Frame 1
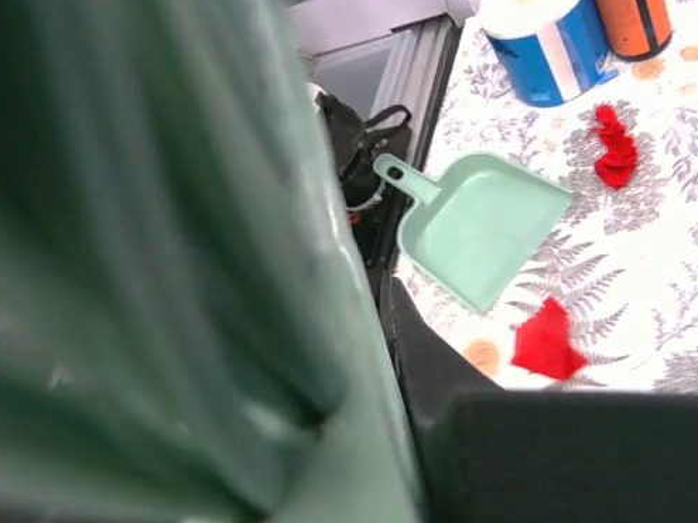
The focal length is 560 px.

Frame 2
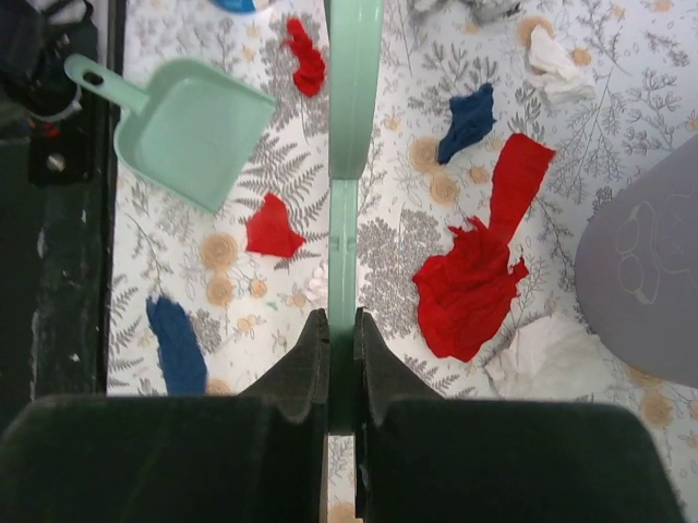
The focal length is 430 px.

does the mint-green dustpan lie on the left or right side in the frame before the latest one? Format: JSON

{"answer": "right"}

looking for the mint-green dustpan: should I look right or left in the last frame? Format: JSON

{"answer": "left"}

